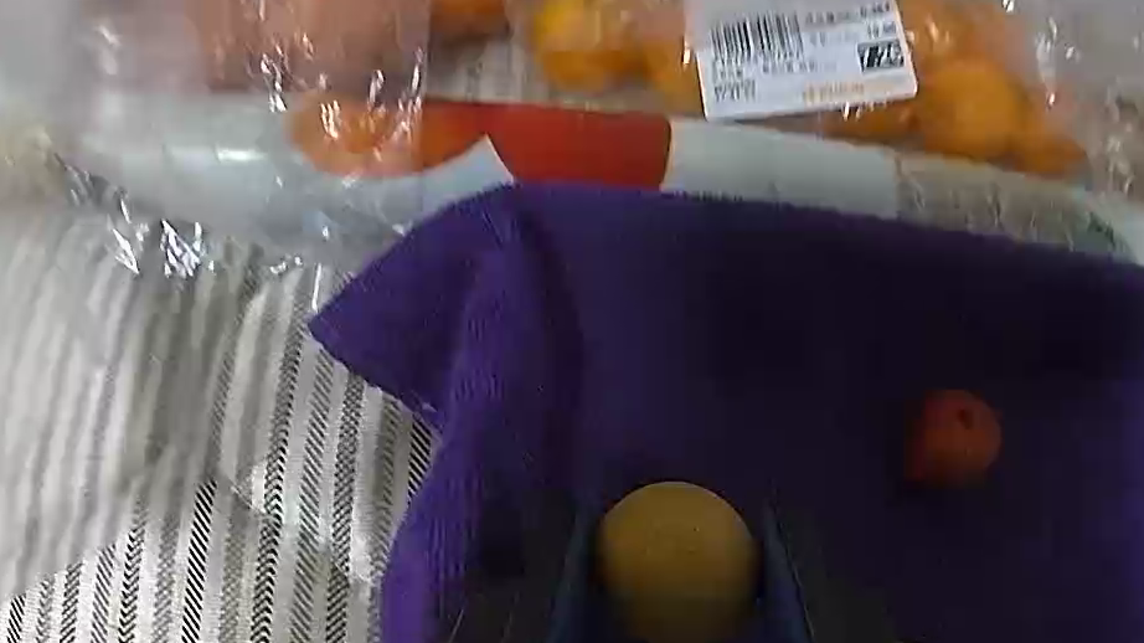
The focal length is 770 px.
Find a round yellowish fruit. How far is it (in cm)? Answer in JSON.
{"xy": [678, 577], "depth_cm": 11.3}
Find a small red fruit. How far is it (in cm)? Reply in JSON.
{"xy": [953, 440], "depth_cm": 15.2}
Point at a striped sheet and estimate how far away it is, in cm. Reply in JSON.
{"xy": [63, 459], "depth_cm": 12.7}
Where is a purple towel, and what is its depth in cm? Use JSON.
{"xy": [1118, 361], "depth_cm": 17.7}
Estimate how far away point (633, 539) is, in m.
0.116
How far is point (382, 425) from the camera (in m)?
0.150
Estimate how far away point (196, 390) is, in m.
0.143
